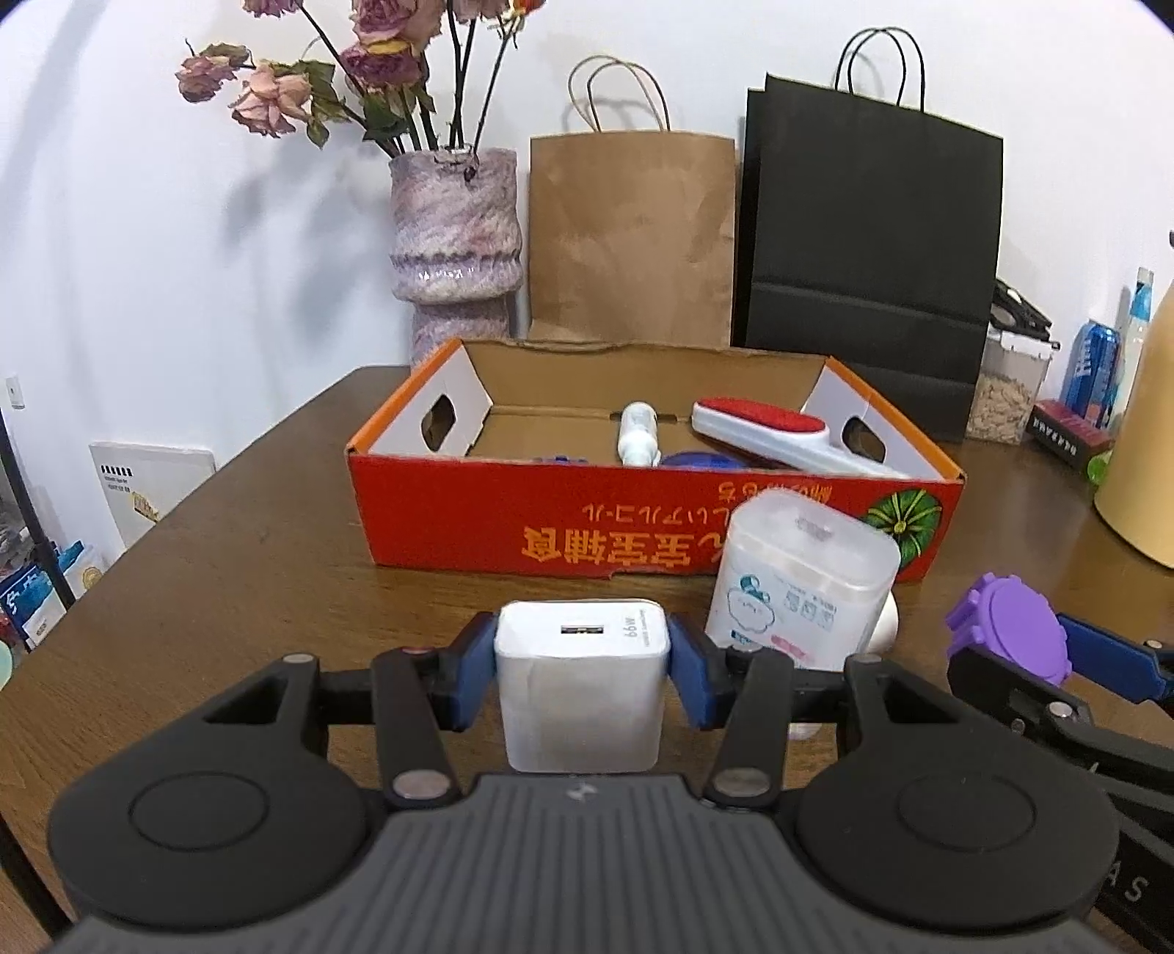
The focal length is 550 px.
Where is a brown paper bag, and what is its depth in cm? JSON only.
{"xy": [632, 235], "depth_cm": 48.0}
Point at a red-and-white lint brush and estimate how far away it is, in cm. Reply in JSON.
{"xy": [771, 434], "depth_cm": 35.9}
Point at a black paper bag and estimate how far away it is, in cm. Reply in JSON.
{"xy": [874, 243], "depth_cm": 40.9}
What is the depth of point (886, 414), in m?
0.339
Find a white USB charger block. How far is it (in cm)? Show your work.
Location: (580, 683)
Edges: (498, 689), (663, 685)
Span in pixels = √((663 - 498)² + (689 - 685)²) = 165 px
Actual span ≈ 4.0 cm
Distance = focal length × actual span / span in pixels = 550 × 4.0 / 165 = 13.3 cm
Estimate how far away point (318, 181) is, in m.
0.539
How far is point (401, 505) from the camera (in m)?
0.265
